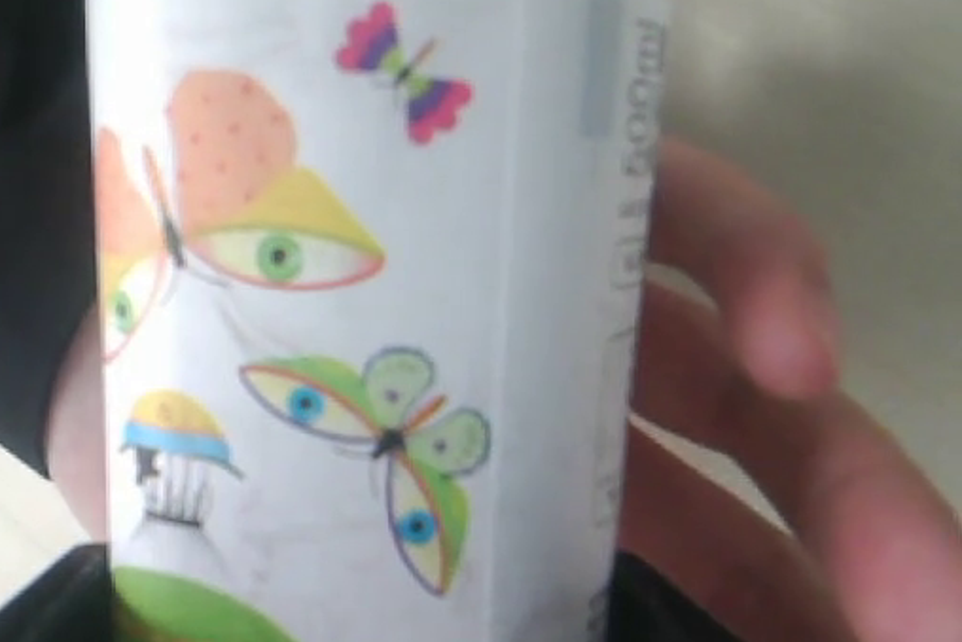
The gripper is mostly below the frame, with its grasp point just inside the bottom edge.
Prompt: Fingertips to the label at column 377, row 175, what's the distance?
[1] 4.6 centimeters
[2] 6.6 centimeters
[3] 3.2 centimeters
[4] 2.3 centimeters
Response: 2

